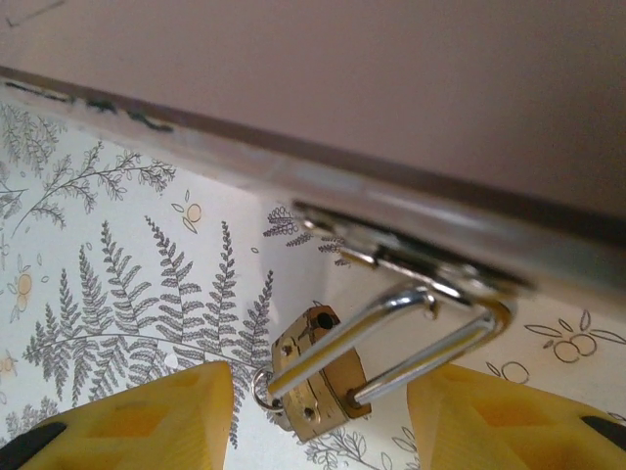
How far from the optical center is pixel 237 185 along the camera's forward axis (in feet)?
0.452

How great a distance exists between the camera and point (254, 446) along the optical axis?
12.6 cm

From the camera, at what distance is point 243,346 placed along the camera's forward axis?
13.3cm

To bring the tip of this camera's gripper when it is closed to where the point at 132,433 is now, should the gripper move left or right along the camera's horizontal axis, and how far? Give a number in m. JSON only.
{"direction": "left", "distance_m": 0.036}

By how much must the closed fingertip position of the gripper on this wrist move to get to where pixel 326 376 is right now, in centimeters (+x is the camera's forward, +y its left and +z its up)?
(0.9, -0.2, -0.2)

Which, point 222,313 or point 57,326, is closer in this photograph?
point 222,313

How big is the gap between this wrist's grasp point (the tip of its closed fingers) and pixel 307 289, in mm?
35

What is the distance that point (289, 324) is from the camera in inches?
4.93

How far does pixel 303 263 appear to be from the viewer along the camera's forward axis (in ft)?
0.410

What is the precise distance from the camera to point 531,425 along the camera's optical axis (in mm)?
67

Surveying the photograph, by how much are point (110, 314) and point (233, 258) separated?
73mm

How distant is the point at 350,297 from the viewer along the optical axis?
11.6 centimetres

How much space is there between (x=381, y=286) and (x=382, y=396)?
1.22 inches

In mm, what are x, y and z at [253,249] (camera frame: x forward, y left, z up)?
(135, 22, -5)

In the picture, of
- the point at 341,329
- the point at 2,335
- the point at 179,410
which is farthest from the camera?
the point at 2,335

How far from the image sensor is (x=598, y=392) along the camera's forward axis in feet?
0.282

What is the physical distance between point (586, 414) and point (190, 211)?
0.136 m

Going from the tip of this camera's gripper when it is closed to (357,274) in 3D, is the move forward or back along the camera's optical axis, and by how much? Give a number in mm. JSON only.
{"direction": "forward", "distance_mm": 23}

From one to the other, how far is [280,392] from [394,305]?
0.045 meters

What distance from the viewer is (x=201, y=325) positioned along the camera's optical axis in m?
0.143

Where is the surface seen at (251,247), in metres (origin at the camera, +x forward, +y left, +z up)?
(0.135, 0.023, -0.004)

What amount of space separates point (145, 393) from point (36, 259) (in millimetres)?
171

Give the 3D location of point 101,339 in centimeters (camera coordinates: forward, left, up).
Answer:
(16.9, 9.6, -4.7)

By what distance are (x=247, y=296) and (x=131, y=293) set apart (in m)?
0.062

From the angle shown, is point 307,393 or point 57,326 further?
point 57,326

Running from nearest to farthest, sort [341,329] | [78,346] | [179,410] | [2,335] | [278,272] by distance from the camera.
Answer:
[179,410] → [341,329] → [278,272] → [78,346] → [2,335]
